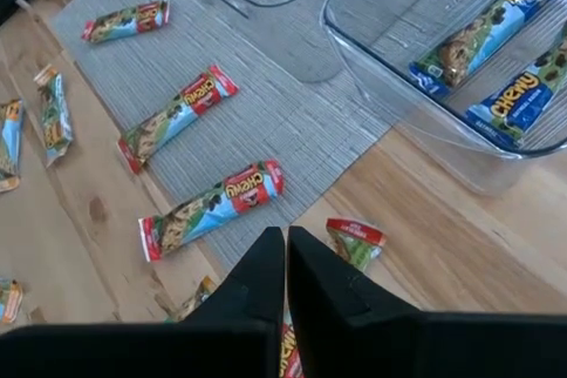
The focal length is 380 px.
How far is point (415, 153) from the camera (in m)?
0.284
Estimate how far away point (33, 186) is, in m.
0.436
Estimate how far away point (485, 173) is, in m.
0.260
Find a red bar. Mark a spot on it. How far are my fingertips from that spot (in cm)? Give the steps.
Where the fingertips would meet: pixel (285, 240), depth ≈ 10.9 cm
Red bar: pixel (207, 213), depth ≈ 31.3 cm
Ahead = object depth - fingertip depth = 31.3 - 10.9 = 20.4 cm
Right of the fingertips ≈ -4.4 cm
Down from the fingertips ≈ 1.2 cm
Straight-line distance = √(ahead² + right² + down²) = √(20.4² + (-4.4)² + 1.2²) = 20.9 cm
